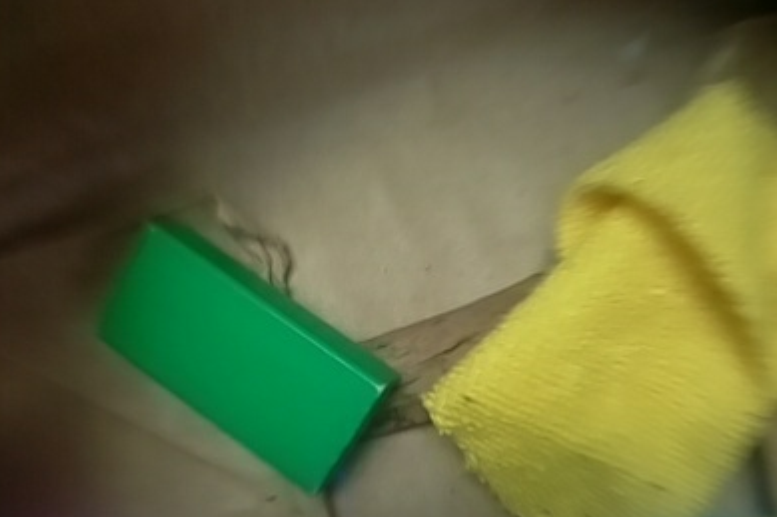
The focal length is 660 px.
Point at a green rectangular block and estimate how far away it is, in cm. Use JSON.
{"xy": [192, 318], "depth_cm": 13.9}
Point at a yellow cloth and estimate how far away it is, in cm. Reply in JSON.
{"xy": [716, 292], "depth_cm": 13.1}
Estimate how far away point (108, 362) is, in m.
0.159
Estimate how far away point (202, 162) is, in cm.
15.8
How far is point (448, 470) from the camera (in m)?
0.161
